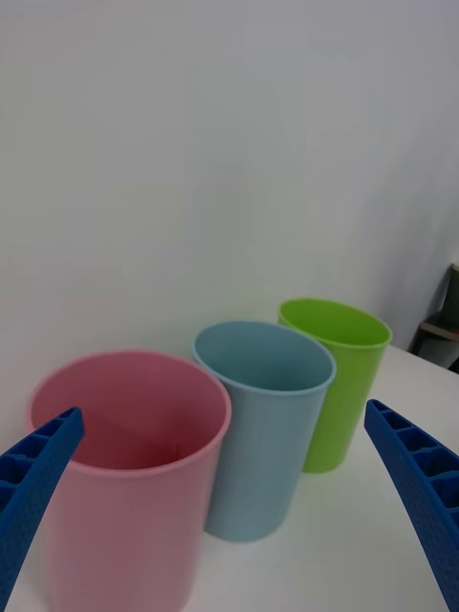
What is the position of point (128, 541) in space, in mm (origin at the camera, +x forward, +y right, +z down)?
(279, -75, 175)

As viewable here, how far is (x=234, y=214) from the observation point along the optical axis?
0.538m

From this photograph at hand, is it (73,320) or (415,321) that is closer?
(73,320)

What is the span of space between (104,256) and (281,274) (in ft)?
1.152

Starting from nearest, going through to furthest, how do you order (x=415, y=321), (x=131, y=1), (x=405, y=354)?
(x=131, y=1)
(x=405, y=354)
(x=415, y=321)

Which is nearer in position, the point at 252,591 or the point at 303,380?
the point at 252,591

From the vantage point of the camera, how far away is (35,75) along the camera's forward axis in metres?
0.313

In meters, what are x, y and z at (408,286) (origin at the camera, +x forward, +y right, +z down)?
(1.237, 0.597, -0.071)

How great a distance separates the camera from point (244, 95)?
47.3 cm

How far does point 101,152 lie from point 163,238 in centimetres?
12.5

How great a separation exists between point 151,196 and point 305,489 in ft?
1.466

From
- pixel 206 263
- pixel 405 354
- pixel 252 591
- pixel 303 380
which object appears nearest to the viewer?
pixel 252 591

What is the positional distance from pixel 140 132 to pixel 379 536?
564 millimetres

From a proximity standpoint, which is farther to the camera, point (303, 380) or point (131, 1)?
point (303, 380)

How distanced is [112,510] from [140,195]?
0.314 m

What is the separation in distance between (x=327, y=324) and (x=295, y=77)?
0.373 metres

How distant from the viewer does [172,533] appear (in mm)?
296

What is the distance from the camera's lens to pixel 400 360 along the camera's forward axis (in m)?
0.939

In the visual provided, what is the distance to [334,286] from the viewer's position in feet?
2.773

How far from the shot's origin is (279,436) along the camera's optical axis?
0.383 m

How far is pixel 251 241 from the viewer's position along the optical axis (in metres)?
0.588

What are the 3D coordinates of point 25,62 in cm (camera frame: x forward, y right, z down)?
(30.5, -16.6, -20.1)

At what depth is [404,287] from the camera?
1.208 meters
